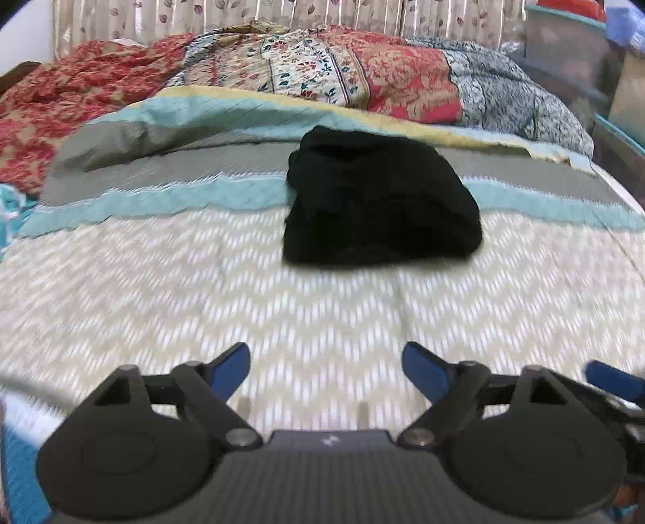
Query: From this vantage point, how far off is the cream zigzag bedspread at 201,290? (Unit: centimetres)
Result: 26.7 centimetres.
Query: How far away from the viewer does the rumpled patchwork quilt at 323,72 sit? (Unit: centimetres)
Result: Roughly 46.7 centimetres from the viewpoint.
Query: What's the depth of point 369,40 in this frame? (Unit: centimetres)
Result: About 57.7 centimetres.
